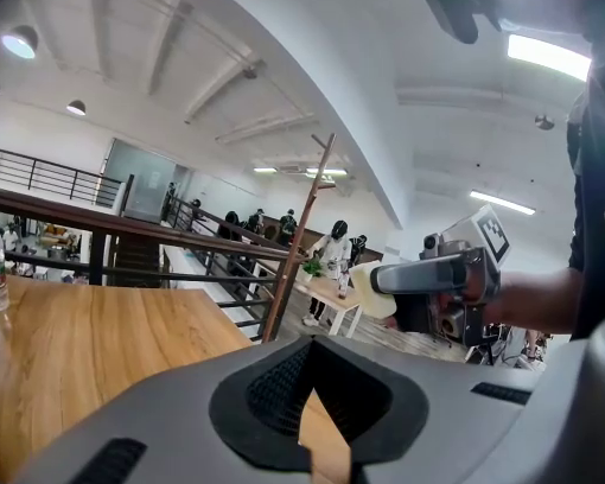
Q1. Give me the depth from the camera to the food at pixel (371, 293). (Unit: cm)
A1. 16.1

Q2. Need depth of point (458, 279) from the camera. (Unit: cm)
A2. 14.1

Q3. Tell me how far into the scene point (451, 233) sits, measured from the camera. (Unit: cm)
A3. 18.5

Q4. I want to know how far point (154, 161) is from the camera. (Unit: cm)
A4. 395.1

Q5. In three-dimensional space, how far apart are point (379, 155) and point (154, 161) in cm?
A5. 549.6

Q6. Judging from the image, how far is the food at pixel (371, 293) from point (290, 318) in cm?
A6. 255.4

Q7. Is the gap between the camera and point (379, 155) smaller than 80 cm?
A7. Nope

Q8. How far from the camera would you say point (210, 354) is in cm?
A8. 45.0

